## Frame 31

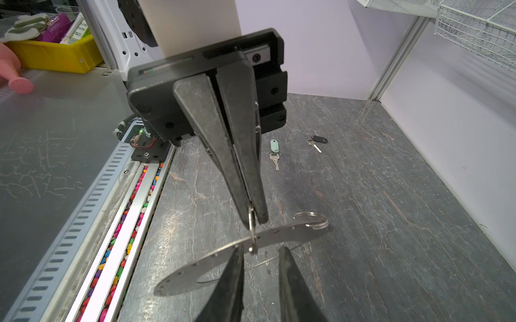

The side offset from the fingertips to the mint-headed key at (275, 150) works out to 43 millimeters to the right.
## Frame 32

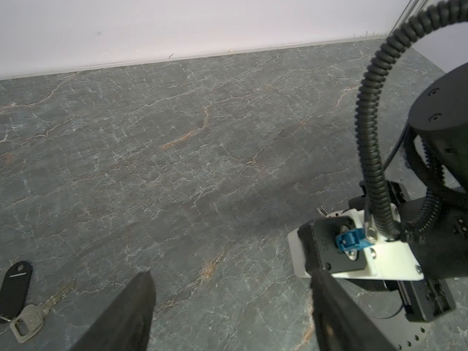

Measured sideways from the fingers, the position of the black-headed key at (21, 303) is 186 millimeters to the left.
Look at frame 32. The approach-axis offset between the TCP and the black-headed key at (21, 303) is 79 millimeters.
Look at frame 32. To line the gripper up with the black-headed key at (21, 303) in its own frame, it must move 130 millimeters down.
